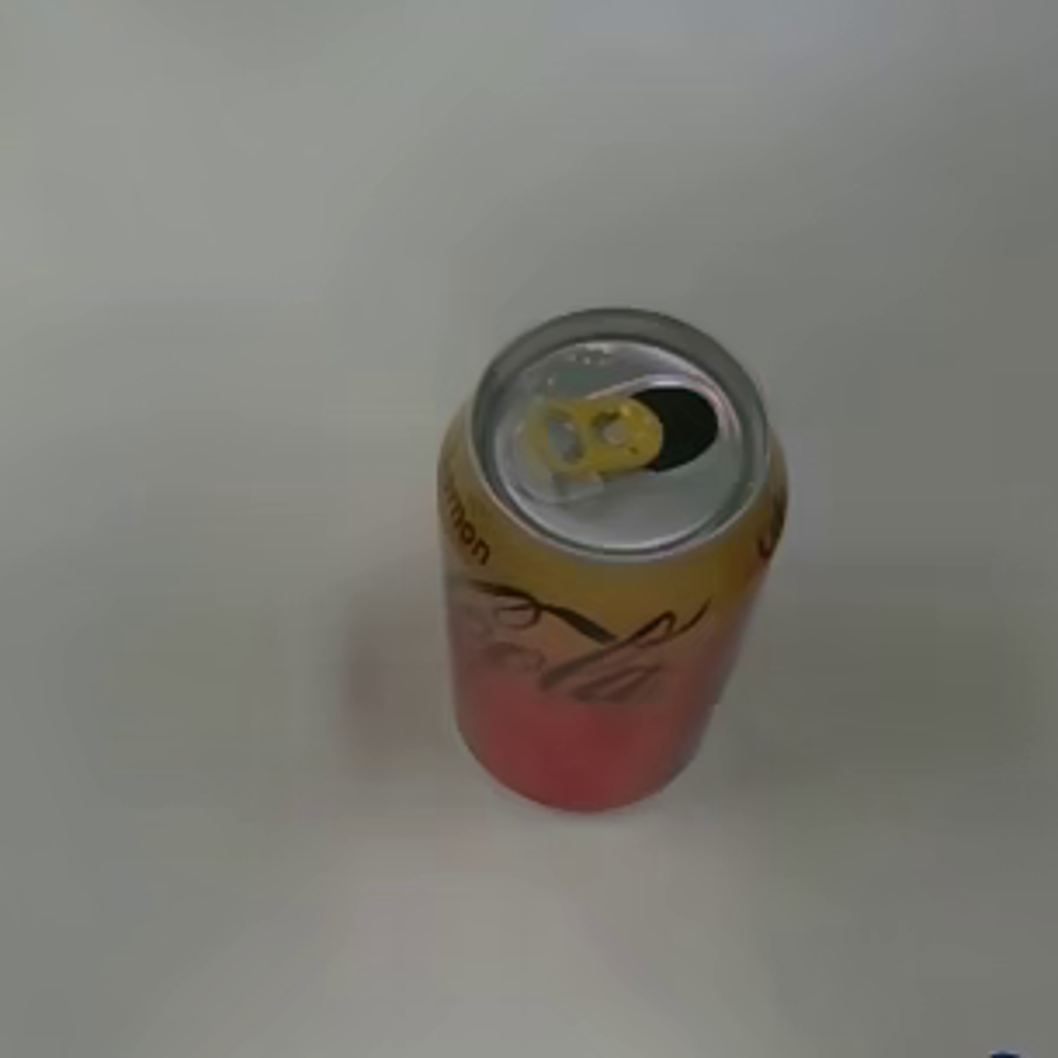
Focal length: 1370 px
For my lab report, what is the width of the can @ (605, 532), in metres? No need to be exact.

0.06 metres

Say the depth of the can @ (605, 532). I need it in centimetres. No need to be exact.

24 centimetres

